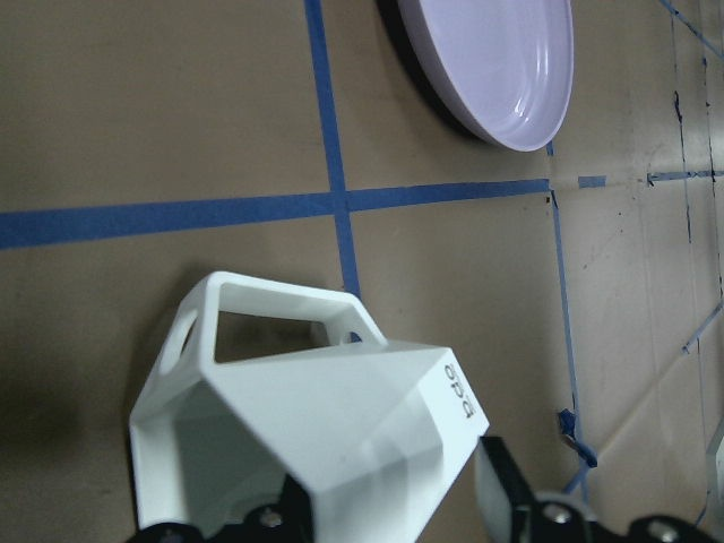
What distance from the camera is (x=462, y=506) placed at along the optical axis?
0.298 metres

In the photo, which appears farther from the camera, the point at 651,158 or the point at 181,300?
the point at 651,158

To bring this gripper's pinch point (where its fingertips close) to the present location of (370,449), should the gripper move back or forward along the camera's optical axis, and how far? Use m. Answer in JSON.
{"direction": "back", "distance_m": 0.019}

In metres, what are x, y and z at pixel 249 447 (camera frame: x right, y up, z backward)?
(-0.035, -0.052, -0.154)

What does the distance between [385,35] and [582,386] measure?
326 millimetres

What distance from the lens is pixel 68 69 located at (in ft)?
0.502

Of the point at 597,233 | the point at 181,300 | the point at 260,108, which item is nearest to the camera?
the point at 181,300

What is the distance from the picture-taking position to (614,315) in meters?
0.508

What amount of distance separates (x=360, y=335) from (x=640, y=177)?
514 millimetres

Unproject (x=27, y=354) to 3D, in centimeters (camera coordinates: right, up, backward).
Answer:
(-9.3, -2.3, -14.2)

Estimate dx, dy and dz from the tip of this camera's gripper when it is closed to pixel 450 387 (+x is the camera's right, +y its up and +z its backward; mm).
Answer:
(18, 17, -26)

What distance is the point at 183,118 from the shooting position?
0.180 metres

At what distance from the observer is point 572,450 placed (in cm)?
41.9

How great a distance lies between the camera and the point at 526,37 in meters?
0.375

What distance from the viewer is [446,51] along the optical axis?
0.974 ft

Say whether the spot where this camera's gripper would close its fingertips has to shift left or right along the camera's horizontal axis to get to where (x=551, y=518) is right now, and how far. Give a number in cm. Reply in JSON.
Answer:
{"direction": "right", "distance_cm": 2.7}

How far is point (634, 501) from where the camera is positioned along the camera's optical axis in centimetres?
53.0

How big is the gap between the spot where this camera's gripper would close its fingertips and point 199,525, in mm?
68

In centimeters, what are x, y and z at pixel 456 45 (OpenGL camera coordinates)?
(5.2, 13.2, -30.6)

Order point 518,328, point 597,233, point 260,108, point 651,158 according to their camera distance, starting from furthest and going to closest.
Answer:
point 651,158 → point 597,233 → point 518,328 → point 260,108

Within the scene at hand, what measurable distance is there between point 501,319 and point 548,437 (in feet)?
0.364

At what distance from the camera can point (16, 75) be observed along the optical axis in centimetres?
14.3

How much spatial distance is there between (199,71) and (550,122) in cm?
25.4

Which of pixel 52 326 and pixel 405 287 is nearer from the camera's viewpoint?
pixel 52 326

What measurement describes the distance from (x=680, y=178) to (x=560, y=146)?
1.437 ft

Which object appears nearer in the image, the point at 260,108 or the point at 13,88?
the point at 13,88

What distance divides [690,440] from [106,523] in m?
0.803
